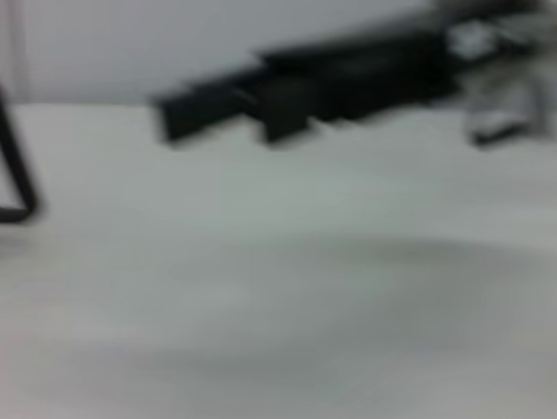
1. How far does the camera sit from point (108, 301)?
472 mm.
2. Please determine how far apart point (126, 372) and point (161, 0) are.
526 mm.
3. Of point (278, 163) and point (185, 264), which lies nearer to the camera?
Point (185, 264).
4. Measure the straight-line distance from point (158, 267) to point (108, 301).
47 mm.
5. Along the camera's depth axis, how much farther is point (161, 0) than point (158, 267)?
346 mm.
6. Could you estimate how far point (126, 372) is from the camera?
406 mm.
